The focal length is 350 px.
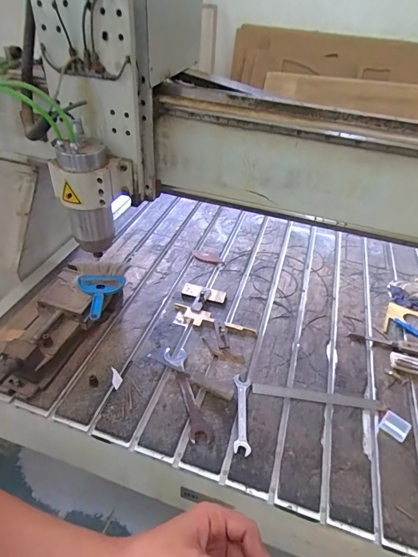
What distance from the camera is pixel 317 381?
889 mm

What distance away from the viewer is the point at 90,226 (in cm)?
82.3

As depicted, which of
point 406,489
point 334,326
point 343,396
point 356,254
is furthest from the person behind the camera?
point 356,254

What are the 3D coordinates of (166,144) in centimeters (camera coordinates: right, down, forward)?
(-10.6, -33.8, 88.2)

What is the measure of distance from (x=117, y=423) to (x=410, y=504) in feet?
2.03

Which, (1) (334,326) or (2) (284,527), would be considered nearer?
(2) (284,527)

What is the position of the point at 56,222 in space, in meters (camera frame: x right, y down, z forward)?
(-0.492, -0.182, 1.127)

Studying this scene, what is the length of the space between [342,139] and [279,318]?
0.53 meters

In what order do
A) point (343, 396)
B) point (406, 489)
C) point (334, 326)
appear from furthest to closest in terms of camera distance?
1. point (334, 326)
2. point (343, 396)
3. point (406, 489)

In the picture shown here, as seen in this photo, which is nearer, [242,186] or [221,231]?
[242,186]

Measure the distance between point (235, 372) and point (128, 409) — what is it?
275 mm

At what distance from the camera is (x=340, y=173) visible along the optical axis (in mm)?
773

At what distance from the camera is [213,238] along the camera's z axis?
1.36 metres

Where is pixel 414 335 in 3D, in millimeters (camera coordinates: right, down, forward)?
(597, 167, 1017)

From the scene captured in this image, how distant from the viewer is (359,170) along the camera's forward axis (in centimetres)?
75.4

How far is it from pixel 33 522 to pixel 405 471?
2.419ft

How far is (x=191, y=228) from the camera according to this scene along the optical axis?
1.40 metres

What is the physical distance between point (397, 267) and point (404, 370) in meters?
0.49

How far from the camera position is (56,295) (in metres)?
0.92

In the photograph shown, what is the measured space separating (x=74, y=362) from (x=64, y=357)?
0.03m

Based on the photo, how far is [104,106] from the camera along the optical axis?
764 millimetres

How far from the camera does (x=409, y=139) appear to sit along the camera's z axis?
70.3 centimetres

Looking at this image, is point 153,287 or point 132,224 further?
point 132,224
